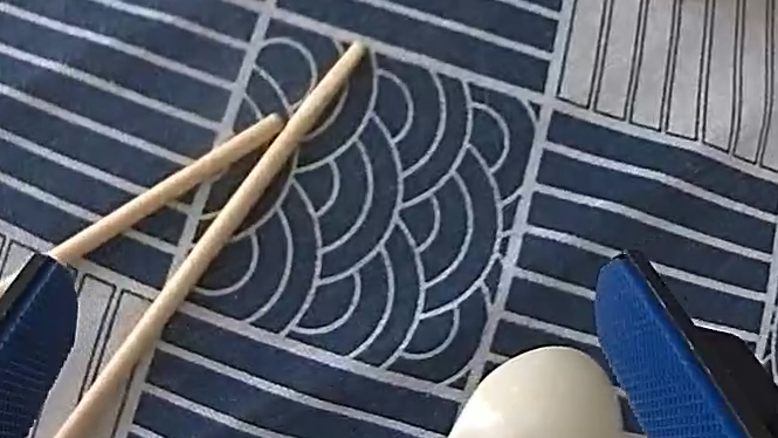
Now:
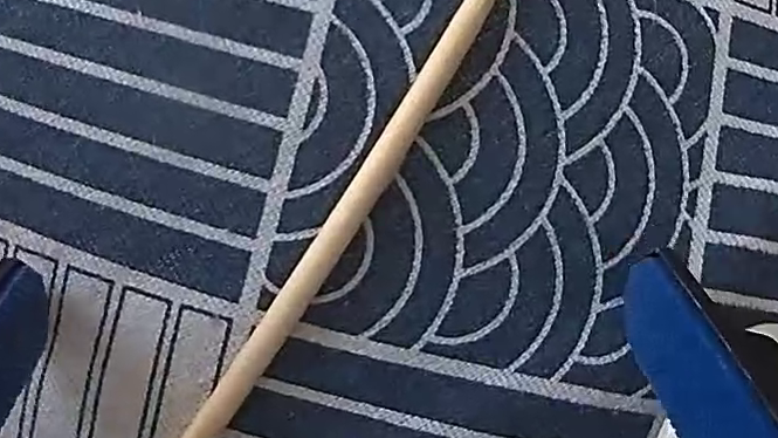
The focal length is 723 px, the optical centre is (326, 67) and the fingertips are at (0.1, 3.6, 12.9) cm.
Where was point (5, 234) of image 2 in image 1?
[4, 231]
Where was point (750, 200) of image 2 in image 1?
[554, 249]
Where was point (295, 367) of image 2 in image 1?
[190, 338]
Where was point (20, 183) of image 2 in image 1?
[17, 195]
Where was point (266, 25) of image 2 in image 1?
[198, 97]
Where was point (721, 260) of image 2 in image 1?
[524, 291]
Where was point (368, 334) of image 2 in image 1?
[248, 320]
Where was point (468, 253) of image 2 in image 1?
[324, 268]
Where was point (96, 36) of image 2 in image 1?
[80, 96]
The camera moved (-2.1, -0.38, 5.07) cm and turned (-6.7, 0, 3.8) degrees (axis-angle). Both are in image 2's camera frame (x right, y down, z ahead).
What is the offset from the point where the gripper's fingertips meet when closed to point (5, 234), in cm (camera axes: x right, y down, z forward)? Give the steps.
In image 1: (4, 231)
Lens distortion: too large to triangulate
Estimated depth ≈ 11.5 cm
Right of the camera ≈ -5.6 cm
Down from the camera ≈ 2.9 cm
From the fingertips = (right, down, depth) - fingertips = (-5.6, 2.9, 11.5) - (0.1, 3.6, 12.9) = (-5.7, -0.7, -1.4) cm
Between the fingers? no
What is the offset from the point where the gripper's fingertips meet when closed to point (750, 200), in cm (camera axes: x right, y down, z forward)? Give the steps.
In image 1: (554, 249)
Lens distortion: too large to triangulate
Estimated depth ≈ 11.4 cm
Right of the camera ≈ 7.8 cm
Down from the camera ≈ 2.4 cm
From the fingertips = (right, down, depth) - fingertips = (7.8, 2.4, 11.4) - (0.1, 3.6, 12.9) = (7.7, -1.2, -1.5) cm
Between the fingers? no
